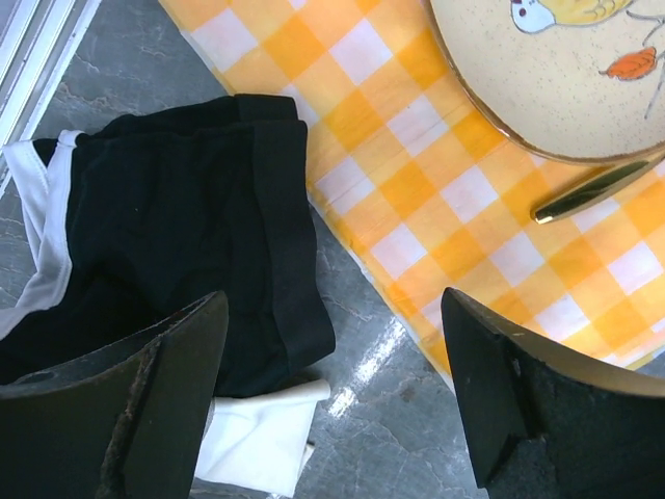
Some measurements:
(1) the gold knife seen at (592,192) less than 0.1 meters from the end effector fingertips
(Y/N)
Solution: N.
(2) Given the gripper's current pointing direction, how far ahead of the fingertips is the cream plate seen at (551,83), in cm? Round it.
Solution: 13
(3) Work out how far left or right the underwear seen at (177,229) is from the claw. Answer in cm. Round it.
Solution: 7 left
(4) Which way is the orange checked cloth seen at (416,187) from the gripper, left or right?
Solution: right
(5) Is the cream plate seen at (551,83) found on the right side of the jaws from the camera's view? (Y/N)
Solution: Y.
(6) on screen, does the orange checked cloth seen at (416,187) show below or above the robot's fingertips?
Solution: Above.
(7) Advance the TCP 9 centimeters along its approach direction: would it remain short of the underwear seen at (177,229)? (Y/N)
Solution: N.
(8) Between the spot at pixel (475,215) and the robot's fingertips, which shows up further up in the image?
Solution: The spot at pixel (475,215).
